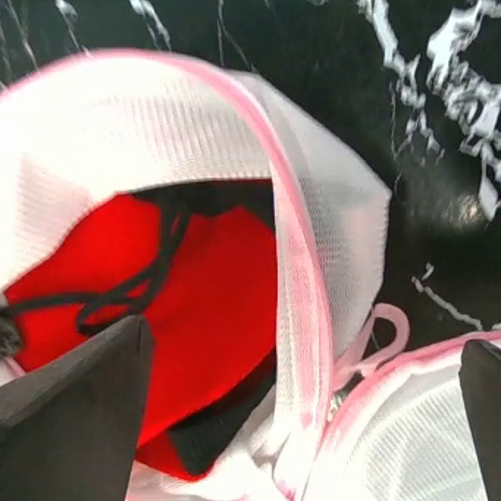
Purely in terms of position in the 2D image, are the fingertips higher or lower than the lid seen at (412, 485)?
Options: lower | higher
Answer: higher
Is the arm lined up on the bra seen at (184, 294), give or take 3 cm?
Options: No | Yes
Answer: No
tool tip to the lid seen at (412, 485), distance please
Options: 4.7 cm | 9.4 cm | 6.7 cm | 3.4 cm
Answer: 9.4 cm
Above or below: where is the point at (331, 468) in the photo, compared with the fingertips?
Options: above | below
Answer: below
